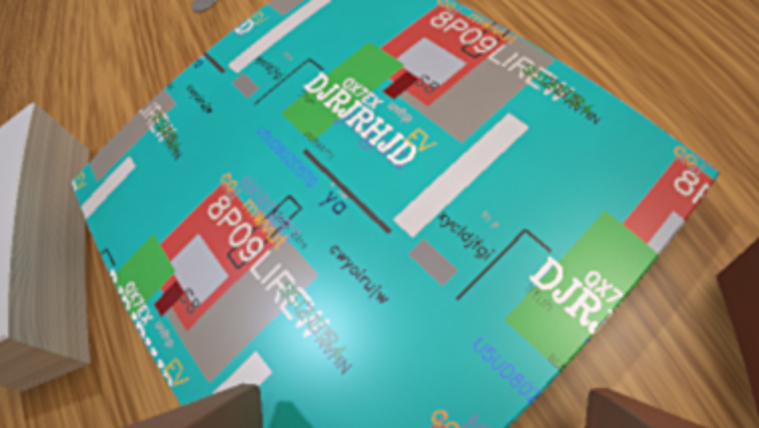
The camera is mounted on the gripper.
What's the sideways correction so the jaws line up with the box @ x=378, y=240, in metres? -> left by 0.014 m
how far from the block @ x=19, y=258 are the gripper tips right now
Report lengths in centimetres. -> approximately 17.6 cm
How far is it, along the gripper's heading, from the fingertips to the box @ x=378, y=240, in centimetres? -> approximately 2.4 cm
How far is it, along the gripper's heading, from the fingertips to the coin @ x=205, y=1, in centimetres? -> approximately 14.8 cm
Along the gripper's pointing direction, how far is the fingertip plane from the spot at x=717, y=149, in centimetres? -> approximately 5.4 cm
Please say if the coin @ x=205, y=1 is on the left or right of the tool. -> left
